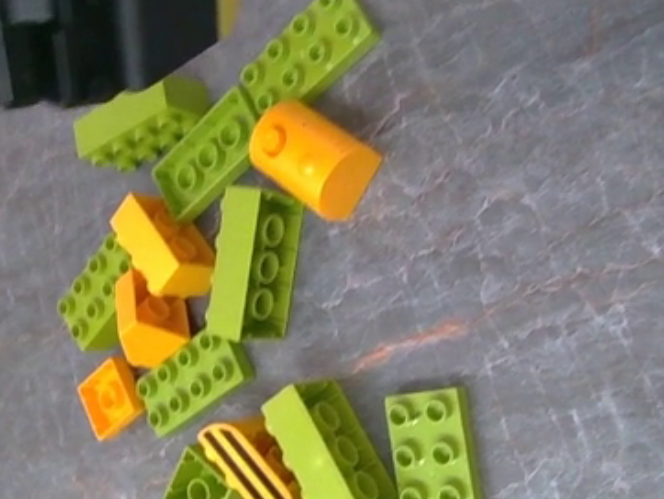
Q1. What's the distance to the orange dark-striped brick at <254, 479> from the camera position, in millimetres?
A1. Estimated at 285 mm.

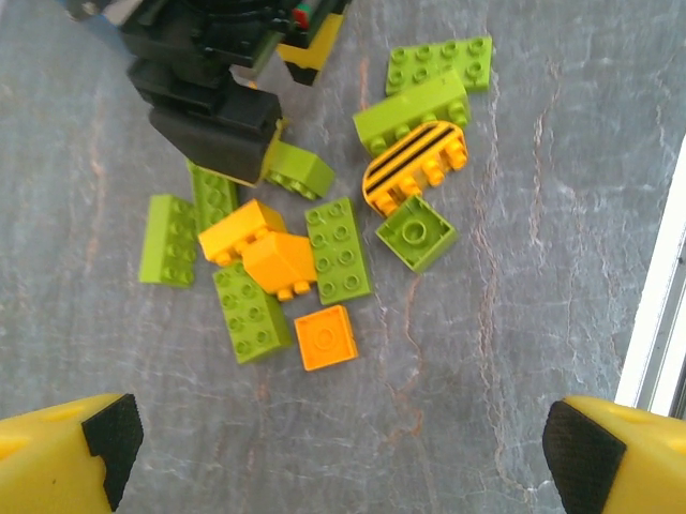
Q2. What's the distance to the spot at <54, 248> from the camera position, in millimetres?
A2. Estimated at 383 mm.

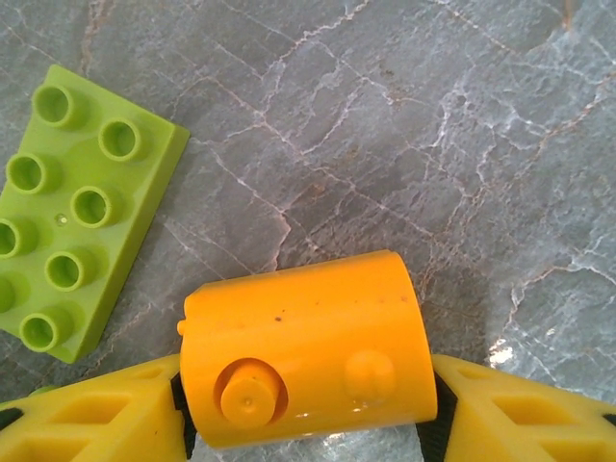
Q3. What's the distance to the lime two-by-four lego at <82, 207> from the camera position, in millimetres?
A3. Estimated at 85 mm.

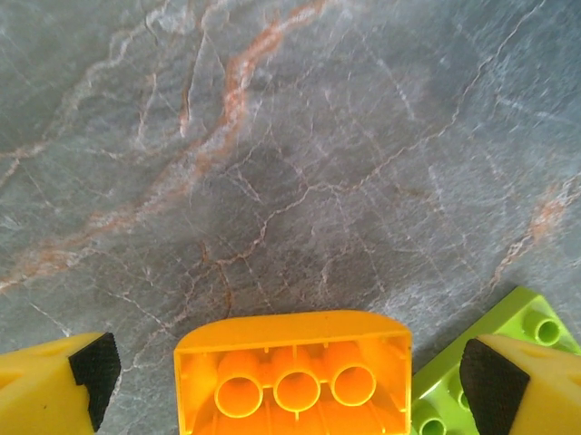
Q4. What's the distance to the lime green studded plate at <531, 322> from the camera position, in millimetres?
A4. Estimated at 115 mm.

